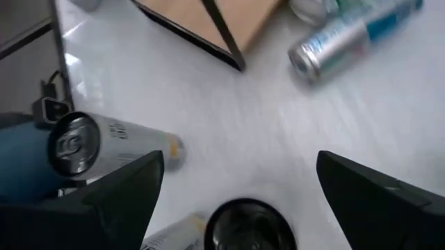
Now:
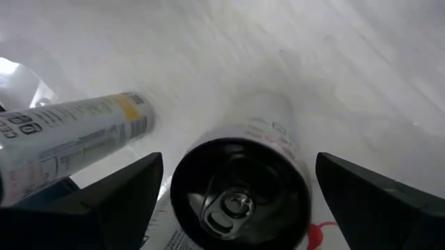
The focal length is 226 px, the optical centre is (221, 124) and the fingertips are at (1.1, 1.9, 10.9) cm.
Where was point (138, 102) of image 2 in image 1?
[180, 146]
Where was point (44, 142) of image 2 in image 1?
[125, 147]
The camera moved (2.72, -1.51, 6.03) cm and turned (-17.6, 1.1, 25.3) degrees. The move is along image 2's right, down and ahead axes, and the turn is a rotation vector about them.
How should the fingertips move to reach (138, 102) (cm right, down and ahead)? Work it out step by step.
Match in image 1: (180, 146)
Lens distortion: small
Without the rotation = (180, 146) rotated by (17.6, -1.1, -25.3) degrees = (174, 95)
Shift in x = 174 - 138 = 36 px
Pixels from centre = 174 - 221 = -47 px
Depth = (focal length · move right - pixels from centre · move ahead) / shift = (226 · 2.72 - (-47) · 6.03) / 36 = (614.72 - (-283.41)) / 36 = 898.13 / 36 = 24.9 cm
Right of the camera = (x - centre x) · depth / focal length = (138 - 221) · 24.9 / 226 = -9.1 cm
Down from the camera = (y - centre y) · depth / focal length = (102 - 124) · 24.9 / 226 = -2.4 cm
From the fingertips = (right, down, depth) - fingertips = (-9.1, -2.4, 24.9) - (1.1, 1.9, 10.9) = (-10.2, -4.3, 14.0) cm
Is that point where the fingertips would close? no
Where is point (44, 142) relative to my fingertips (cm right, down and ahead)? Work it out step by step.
Match in image 1: (125, 147)
Lens distortion: small
Without the rotation = (125, 147) rotated by (17.6, -1.1, -25.3) degrees = (125, 119)
Shift in x = 125 - 44 = 81 px
Pixels from centre = 125 - 221 = -96 px
Depth = (focal length · move right - pixels from centre · move ahead) / shift = (226 · 2.72 - (-96) · 6.03) / 81 = (614.72 - (-578.88)) / 81 = 1193.6 / 81 = 14.7 cm
Right of the camera ≈ -11.7 cm
Down from the camera ≈ 1.1 cm
From the fingertips = (right, down, depth) - fingertips = (-11.7, 1.1, 14.7) - (1.1, 1.9, 10.9) = (-12.8, -0.8, 3.8) cm
Is that point where the fingertips would close? no
